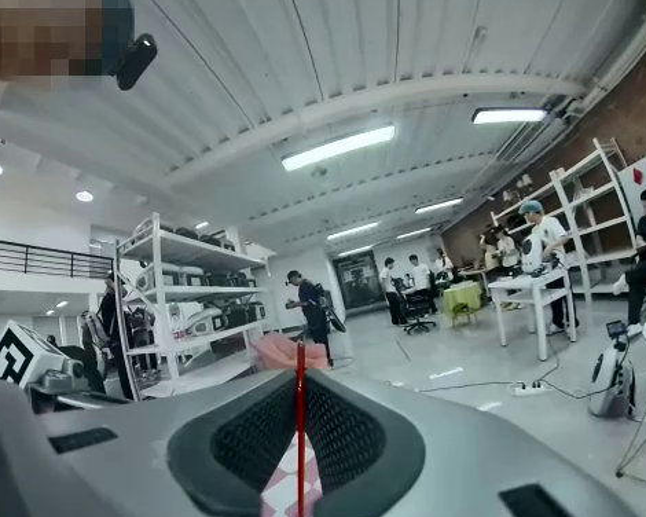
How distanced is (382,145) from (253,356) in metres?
3.090

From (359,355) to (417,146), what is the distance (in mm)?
3332

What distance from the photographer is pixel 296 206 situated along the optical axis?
143.44 inches

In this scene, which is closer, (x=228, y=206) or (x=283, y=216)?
(x=228, y=206)

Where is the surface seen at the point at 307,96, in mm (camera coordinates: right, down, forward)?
(-114, -1475, 1628)

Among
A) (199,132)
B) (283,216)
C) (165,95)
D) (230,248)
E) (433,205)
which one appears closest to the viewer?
(165,95)

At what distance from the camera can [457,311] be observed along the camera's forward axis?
10.186ft

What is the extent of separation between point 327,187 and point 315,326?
87.54 inches

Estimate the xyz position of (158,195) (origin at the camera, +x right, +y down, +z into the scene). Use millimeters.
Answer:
(-1881, -753, 1935)

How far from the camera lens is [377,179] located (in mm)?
3438

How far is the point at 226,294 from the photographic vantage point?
7.141 feet

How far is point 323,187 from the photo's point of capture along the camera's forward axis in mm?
3335

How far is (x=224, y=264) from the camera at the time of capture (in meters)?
2.522

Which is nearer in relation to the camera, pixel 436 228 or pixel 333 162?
pixel 333 162

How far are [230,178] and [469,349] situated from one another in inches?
148.02

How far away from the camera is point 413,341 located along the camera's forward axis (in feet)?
10.532

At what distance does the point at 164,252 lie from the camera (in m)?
1.554

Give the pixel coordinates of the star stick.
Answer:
(300, 490)
